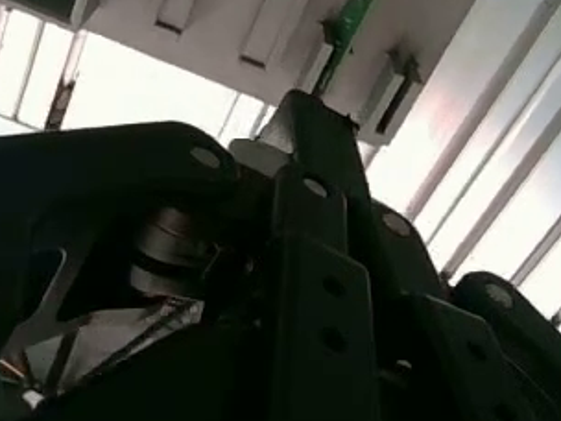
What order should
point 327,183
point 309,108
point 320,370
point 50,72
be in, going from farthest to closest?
point 50,72 → point 309,108 → point 327,183 → point 320,370

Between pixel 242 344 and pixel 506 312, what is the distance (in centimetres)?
5.2

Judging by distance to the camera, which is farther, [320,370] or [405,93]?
[405,93]

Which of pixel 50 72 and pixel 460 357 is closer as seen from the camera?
pixel 460 357

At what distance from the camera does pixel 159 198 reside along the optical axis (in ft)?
0.349

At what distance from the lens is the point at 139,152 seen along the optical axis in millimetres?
109

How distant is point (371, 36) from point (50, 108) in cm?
17.1

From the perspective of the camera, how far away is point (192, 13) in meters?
0.342

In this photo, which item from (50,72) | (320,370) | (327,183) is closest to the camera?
(320,370)

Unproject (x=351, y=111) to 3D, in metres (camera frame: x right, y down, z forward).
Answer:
(0.035, -0.050, 0.367)

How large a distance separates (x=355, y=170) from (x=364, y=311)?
55mm

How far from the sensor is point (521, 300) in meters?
0.128

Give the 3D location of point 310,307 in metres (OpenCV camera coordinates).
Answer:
(0.004, 0.012, 0.090)

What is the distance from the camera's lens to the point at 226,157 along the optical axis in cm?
12.0

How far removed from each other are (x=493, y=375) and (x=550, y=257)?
35.7cm

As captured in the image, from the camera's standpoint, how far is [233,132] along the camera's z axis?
386 millimetres

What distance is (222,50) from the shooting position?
1.155 ft

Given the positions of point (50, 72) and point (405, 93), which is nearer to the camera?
point (405, 93)

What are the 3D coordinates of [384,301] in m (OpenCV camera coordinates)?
(0.016, 0.014, 0.114)

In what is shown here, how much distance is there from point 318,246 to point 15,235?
0.133ft

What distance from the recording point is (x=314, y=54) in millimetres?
340

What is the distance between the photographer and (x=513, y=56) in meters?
0.359
